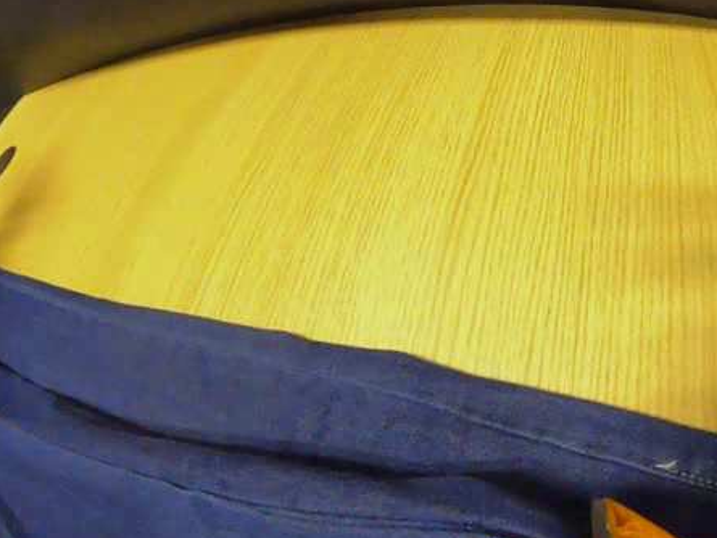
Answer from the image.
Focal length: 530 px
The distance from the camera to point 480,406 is 182 millimeters.
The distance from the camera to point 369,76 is 319 millimeters.
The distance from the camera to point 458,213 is 241 millimeters.
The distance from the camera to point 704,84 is 239 millimeters.
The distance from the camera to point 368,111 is 300 millimeters.
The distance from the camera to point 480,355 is 201 millimeters.
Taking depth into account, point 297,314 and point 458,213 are 92 millimeters apart.
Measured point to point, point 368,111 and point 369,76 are 40 millimeters apart.
